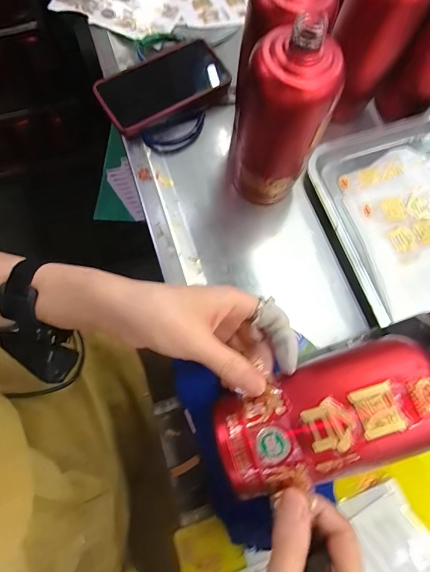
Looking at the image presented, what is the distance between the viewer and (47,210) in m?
1.29

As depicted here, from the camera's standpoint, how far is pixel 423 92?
0.44 meters

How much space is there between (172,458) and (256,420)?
123 mm

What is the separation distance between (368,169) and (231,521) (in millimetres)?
430

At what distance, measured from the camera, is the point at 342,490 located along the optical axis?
0.32 m

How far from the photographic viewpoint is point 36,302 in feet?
0.88

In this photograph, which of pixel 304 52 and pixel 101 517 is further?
pixel 101 517

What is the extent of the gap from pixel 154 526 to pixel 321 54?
529 mm

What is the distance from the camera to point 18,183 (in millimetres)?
1196

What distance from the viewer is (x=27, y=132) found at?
1.06 m

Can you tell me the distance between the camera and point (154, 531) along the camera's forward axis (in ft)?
1.37

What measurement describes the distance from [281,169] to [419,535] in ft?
1.21

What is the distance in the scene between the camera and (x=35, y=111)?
1.00 metres

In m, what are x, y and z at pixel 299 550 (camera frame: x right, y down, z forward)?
(0.052, 0.161, 0.205)

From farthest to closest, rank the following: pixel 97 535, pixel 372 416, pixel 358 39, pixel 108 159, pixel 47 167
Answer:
1. pixel 47 167
2. pixel 108 159
3. pixel 358 39
4. pixel 97 535
5. pixel 372 416

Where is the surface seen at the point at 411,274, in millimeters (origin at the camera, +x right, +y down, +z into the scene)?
(230, -14, 396)

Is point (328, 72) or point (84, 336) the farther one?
point (84, 336)

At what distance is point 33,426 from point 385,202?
475 millimetres

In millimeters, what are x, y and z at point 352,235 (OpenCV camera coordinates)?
(166, -61, 410)

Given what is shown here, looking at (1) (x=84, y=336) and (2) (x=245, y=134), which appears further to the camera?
(1) (x=84, y=336)

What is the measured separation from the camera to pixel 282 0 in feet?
0.99

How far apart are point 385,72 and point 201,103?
230 millimetres

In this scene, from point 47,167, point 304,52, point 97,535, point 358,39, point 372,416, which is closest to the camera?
point 372,416
